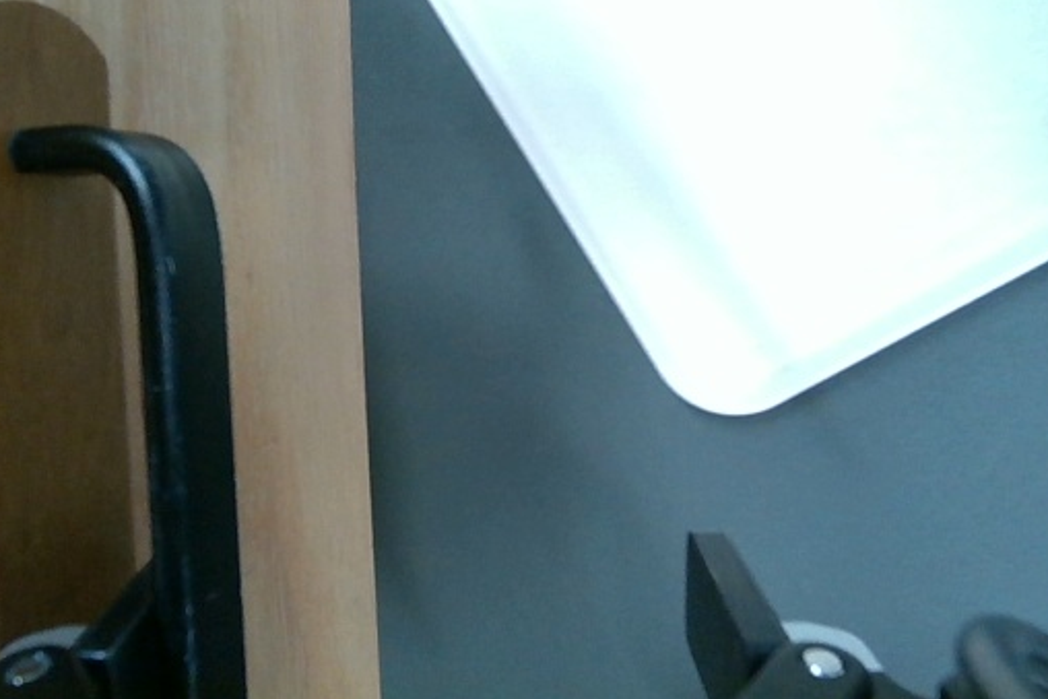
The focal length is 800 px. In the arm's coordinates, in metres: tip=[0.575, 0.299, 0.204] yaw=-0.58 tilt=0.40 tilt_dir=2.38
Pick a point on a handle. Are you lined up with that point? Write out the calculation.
Handle: pixel (178, 396)
Spot straight below the gripper: (668, 361)
Error right in the picture ~ -0.018 m
Error up in the picture ~ 0.038 m (measured parallel to the ground, though from here the point appears below the landing spot)
Picture right, in the arm's axes = (cos(yaw), sin(yaw)) = (cos(-0.58), sin(-0.58)) = (0.836, -0.548)
Picture up, in the arm's axes = (-sin(yaw), cos(yaw)) = (0.548, 0.836)
Move = error right * picture right + error up * picture up = -0.018 * (0.836, -0.548) + 0.038 * (0.548, 0.836) = (0.006, 0.042) m
Goal = tip + move = (0.575, 0.299) + (0.006, 0.042) = (0.581, 0.341) m
Length of the move = sqrt(0.006**2 + 0.042**2) = 0.042 m
Lined up (within 0.02 m)? 0.042 >= 0.02, so no
